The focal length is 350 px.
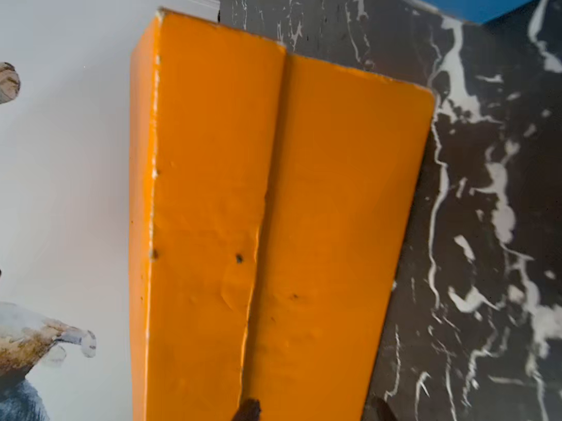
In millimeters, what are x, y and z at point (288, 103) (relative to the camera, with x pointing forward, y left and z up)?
(117, -3, 33)

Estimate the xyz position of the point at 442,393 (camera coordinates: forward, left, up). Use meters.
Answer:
(0.142, -0.070, -0.074)

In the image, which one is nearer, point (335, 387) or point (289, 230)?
point (289, 230)

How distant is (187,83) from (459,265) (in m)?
0.120

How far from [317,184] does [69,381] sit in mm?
486

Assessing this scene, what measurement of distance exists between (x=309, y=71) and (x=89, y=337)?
0.488m

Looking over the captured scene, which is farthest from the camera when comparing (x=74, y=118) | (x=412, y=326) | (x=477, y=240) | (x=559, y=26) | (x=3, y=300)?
(x=74, y=118)

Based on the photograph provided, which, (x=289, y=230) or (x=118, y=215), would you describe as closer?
(x=289, y=230)

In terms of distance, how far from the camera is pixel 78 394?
0.472 m

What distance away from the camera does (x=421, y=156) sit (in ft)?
0.509

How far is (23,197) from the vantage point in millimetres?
480

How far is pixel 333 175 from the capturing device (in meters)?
0.137

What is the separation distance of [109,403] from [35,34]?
1.516ft

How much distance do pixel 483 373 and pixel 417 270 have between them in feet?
0.157

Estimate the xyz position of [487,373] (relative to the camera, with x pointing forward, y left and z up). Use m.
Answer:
(0.124, -0.079, -0.058)

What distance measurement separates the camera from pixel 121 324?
49.4 cm

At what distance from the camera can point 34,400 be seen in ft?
1.499

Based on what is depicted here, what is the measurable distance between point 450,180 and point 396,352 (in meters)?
0.085

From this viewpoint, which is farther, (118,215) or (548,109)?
(118,215)

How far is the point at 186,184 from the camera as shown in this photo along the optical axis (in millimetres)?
110

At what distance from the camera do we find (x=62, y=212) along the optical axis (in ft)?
1.614

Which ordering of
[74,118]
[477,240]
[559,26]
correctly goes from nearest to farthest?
[559,26], [477,240], [74,118]

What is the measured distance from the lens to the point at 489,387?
0.401 feet
